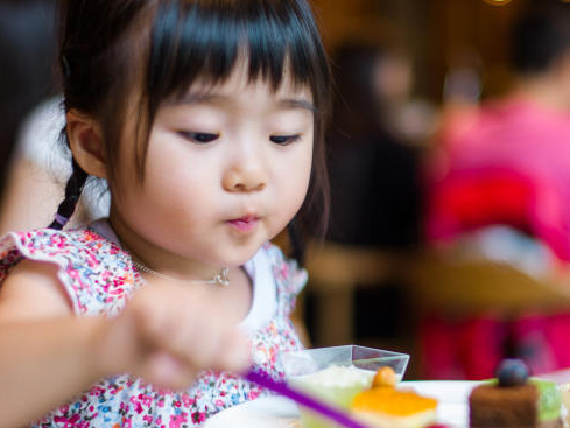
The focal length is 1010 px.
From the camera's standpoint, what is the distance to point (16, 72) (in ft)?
9.42

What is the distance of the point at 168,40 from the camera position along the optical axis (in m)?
1.18

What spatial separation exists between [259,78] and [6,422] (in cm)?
49

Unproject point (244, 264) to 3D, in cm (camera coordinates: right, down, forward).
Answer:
(-6, 7, 150)

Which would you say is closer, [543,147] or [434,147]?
[543,147]

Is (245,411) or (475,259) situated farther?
(475,259)

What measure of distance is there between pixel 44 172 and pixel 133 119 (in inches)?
51.7

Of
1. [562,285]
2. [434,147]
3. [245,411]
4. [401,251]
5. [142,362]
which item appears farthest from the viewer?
[434,147]

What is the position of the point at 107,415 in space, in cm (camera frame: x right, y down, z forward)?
(-21, 24, 120)

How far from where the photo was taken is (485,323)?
365 cm

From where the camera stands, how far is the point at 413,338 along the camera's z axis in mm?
5993

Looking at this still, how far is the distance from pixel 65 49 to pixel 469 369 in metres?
2.67

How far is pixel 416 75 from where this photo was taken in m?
10.5

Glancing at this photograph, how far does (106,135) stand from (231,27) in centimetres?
19

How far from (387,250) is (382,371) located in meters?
4.51

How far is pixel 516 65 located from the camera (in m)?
4.04

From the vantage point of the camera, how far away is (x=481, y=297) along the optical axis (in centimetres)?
344

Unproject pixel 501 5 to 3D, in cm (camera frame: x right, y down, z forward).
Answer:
(225, -216, 1046)

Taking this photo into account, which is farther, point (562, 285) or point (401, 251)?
point (401, 251)

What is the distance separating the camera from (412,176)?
208 inches

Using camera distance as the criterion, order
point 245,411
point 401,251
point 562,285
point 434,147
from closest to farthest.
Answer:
point 245,411 → point 562,285 → point 401,251 → point 434,147

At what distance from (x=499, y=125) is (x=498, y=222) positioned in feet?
1.37

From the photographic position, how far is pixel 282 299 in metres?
1.53
